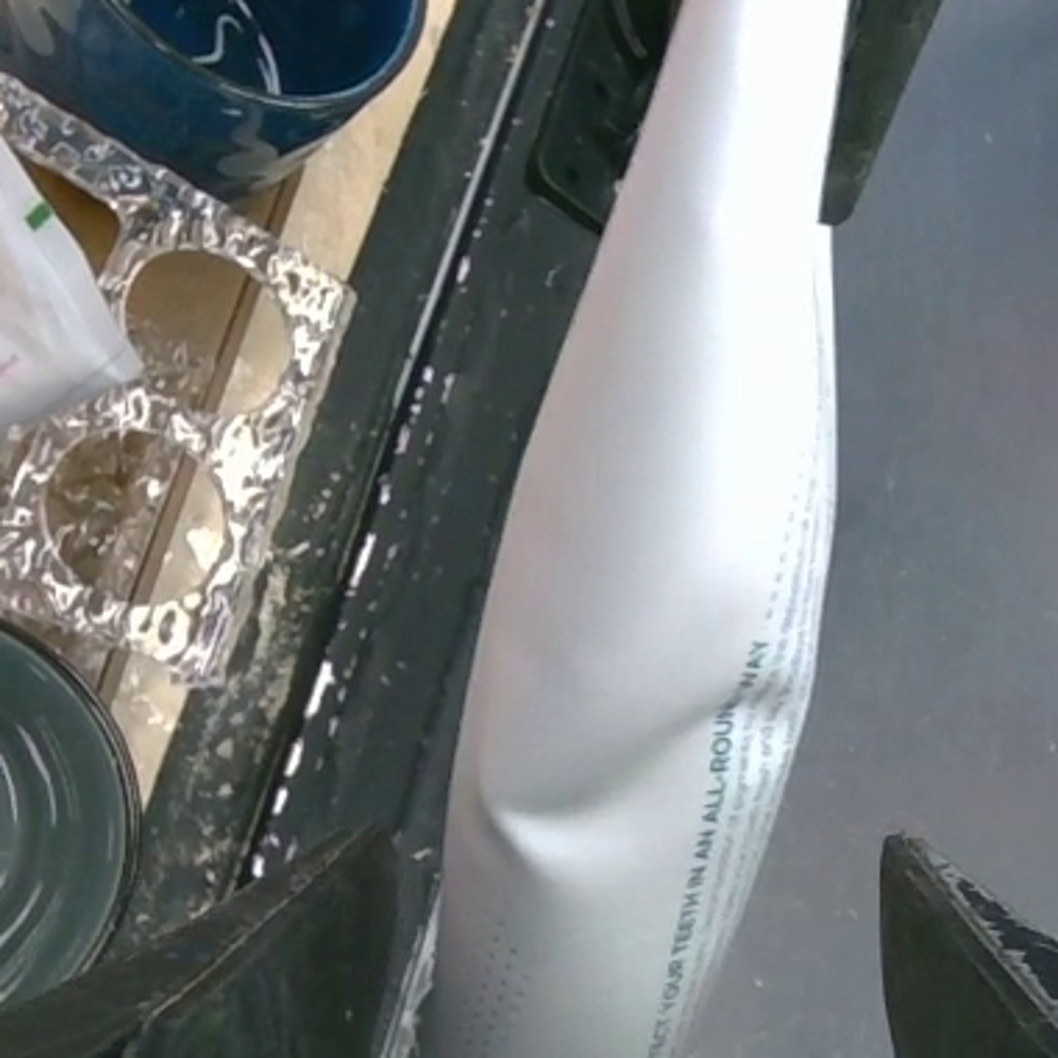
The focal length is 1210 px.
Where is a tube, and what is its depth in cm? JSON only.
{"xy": [658, 580], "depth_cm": 9.0}
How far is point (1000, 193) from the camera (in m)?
0.637
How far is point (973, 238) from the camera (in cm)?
61.6
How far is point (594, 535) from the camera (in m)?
0.090
